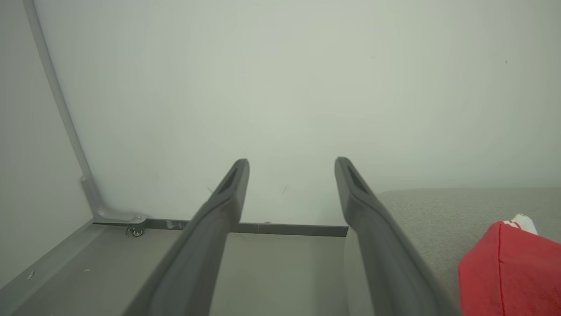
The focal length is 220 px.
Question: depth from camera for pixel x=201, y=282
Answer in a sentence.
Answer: In camera coordinates, pixel x=201, y=282 has a depth of 6.5 centimeters.

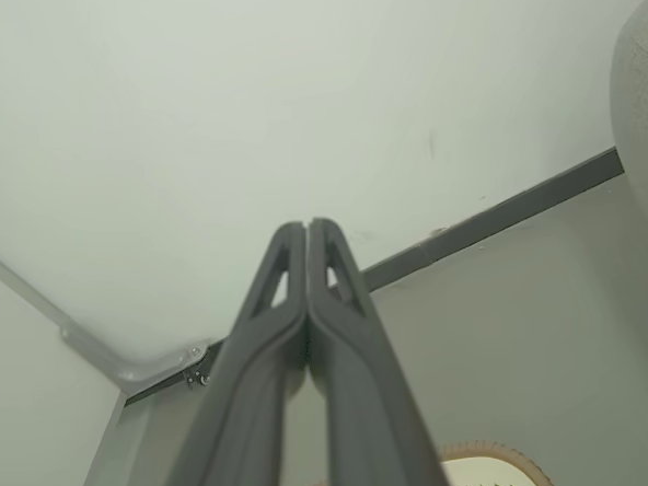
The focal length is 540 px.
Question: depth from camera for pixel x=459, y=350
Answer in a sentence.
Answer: In camera coordinates, pixel x=459, y=350 has a depth of 79.3 centimeters.

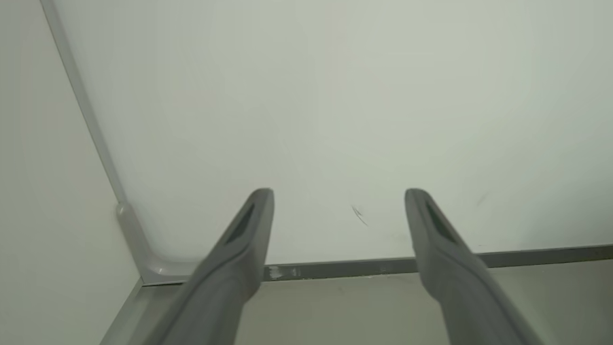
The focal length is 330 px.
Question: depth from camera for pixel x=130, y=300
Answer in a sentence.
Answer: In camera coordinates, pixel x=130, y=300 has a depth of 74.5 centimeters.

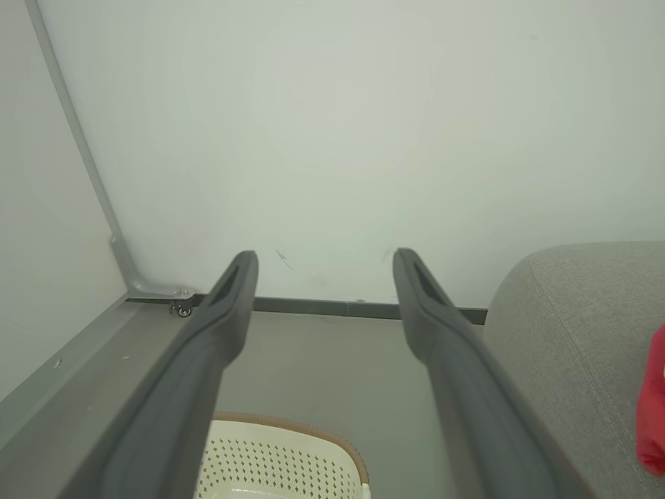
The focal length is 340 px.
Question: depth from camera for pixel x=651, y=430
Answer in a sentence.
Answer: In camera coordinates, pixel x=651, y=430 has a depth of 24.2 centimeters.

